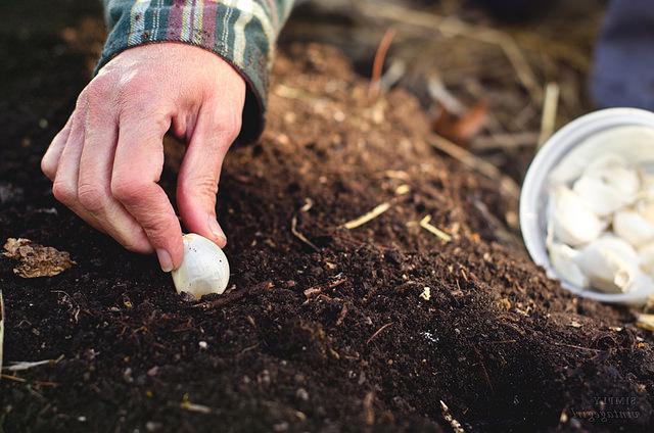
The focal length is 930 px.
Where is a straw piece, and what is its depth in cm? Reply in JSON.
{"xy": [367, 217], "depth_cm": 53.7}
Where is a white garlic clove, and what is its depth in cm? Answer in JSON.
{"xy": [201, 268], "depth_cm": 44.1}
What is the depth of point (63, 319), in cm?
43.0
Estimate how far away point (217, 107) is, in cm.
46.2
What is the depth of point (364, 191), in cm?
56.2
